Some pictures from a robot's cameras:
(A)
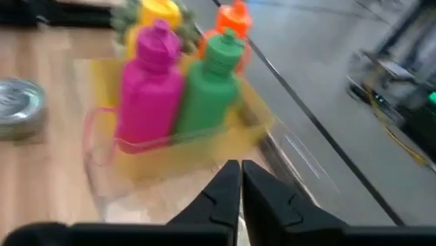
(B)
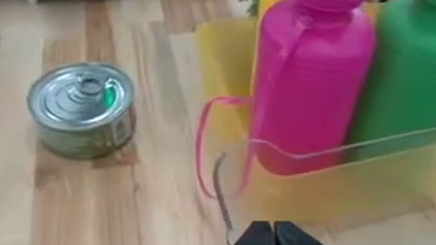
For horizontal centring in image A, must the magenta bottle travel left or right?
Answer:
right
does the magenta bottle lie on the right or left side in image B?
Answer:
right
